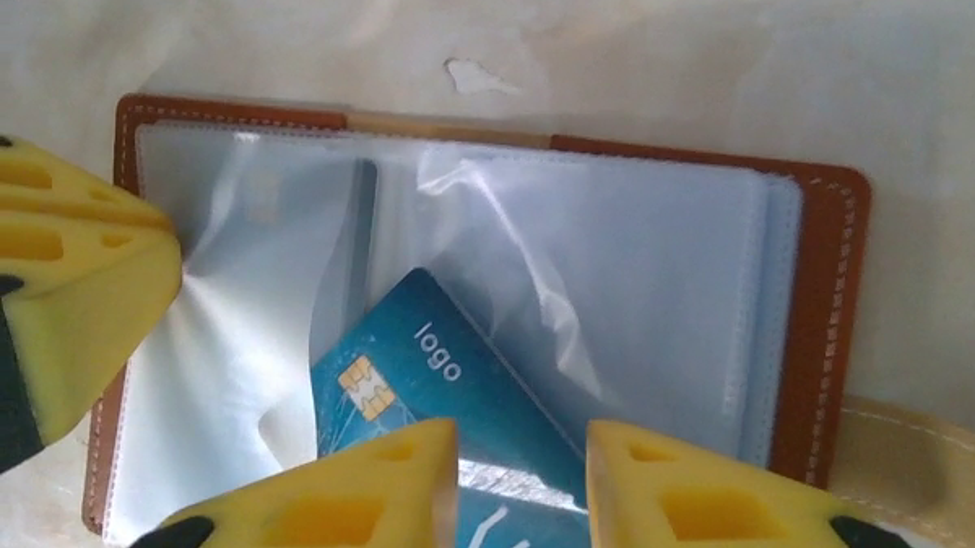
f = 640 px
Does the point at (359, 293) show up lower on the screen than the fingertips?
no
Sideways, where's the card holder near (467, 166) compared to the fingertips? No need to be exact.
11 mm left
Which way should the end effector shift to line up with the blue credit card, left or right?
left
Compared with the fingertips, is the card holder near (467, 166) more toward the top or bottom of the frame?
top
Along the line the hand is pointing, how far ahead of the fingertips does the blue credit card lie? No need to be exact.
28 mm
